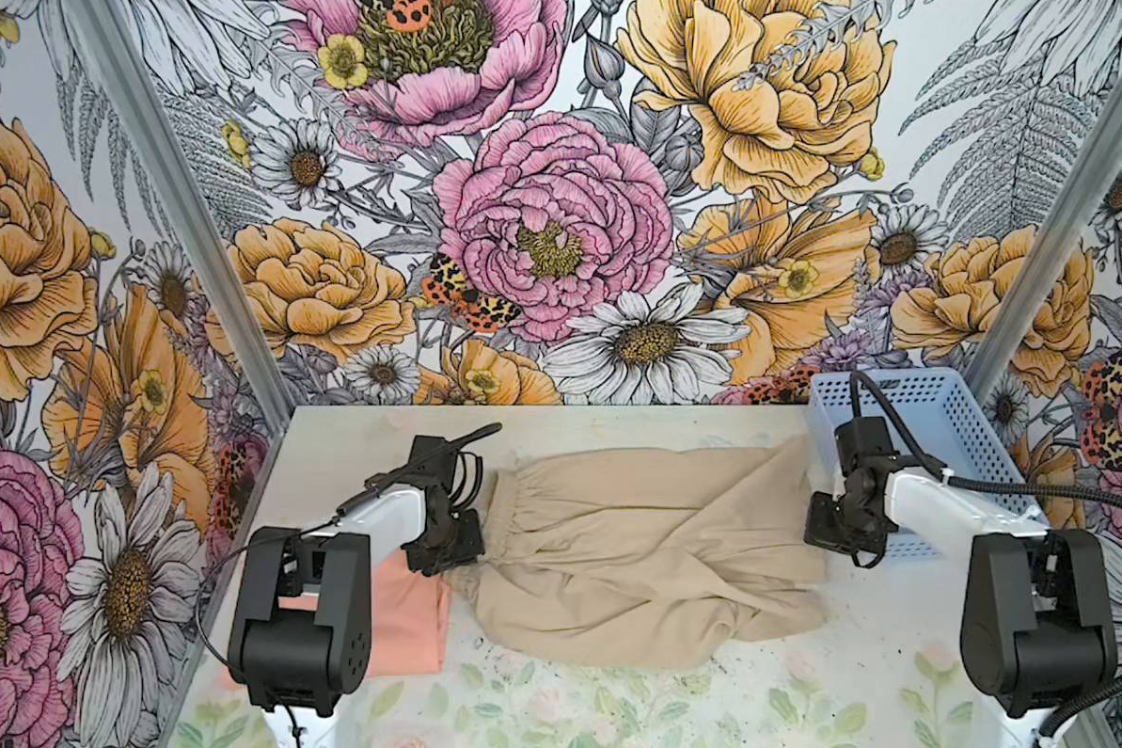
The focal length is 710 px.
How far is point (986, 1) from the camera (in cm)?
81.0
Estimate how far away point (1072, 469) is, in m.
1.01
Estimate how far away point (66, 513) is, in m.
0.77
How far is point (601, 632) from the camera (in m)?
0.95
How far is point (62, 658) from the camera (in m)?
0.76
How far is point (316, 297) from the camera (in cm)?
110.5
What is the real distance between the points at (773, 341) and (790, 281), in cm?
11.4
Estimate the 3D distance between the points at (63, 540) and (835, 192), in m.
1.03
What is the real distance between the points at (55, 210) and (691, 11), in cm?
72.5
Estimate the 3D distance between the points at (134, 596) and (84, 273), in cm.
38.4
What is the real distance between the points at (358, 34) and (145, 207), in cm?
35.1
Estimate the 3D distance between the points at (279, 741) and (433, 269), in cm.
71.4
